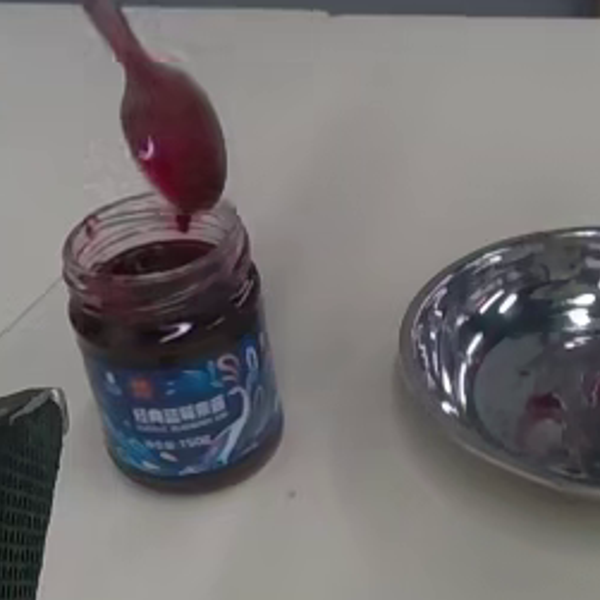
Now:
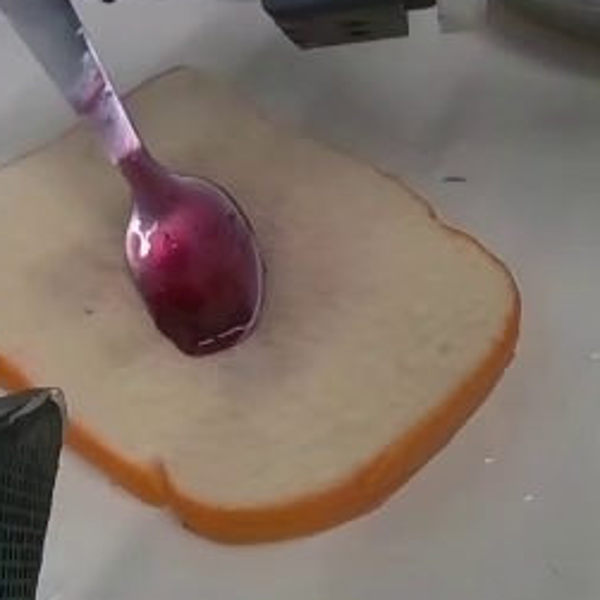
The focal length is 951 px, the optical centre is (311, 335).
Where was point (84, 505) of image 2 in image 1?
out of view
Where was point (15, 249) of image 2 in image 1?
out of view
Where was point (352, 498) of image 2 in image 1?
out of view
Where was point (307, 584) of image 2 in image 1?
out of view
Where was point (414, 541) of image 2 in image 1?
out of view
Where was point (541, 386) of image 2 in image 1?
out of view
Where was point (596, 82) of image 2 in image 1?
out of view
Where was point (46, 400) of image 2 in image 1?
on the gripper
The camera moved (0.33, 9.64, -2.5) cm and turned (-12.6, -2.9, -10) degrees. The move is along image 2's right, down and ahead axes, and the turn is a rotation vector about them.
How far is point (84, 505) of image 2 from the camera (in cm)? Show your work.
In image 1: out of view, so can't triangulate
Depth by eye ≈ 18.8 cm
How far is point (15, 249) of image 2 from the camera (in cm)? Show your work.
In image 1: out of view, so can't triangulate
Depth by eye ≈ 22.2 cm
